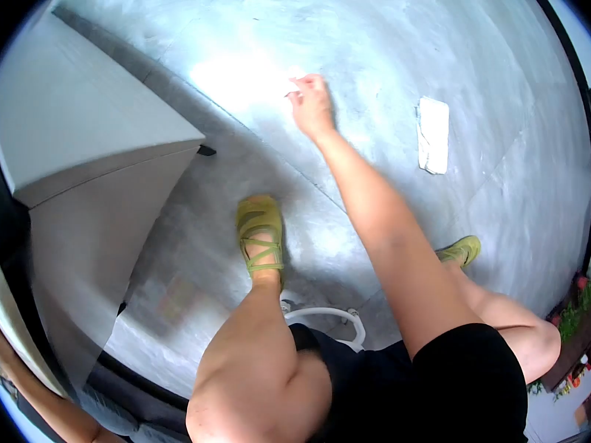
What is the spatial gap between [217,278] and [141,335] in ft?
1.76

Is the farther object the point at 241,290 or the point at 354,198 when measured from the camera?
the point at 241,290

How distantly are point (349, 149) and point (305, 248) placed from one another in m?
0.26

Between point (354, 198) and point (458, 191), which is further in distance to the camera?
point (458, 191)

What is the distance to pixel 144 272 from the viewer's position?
56.0cm

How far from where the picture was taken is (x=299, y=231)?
502mm

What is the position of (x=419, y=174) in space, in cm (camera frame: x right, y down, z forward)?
(28.4, -11.1, 45.5)

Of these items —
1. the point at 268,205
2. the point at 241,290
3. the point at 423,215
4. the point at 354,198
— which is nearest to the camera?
the point at 354,198

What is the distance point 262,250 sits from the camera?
1.513 feet

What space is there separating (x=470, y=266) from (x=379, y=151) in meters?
0.52

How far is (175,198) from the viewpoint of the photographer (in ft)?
1.54

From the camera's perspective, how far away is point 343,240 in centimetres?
50.5

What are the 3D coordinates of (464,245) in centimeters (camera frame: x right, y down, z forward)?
(47.1, 6.3, 49.9)

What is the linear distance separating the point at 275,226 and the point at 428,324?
1.114 feet

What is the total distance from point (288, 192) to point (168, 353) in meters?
0.81

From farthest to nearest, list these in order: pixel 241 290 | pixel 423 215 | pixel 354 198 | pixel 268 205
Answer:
1. pixel 241 290
2. pixel 423 215
3. pixel 268 205
4. pixel 354 198

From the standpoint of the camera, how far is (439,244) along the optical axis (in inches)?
20.84

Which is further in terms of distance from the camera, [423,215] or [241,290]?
[241,290]

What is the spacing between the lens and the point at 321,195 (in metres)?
0.47

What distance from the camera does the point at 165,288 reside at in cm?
57.8

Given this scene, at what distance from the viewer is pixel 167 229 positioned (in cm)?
50.4

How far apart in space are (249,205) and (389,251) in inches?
11.11

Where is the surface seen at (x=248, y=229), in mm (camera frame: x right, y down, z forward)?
(-96, 16, 458)
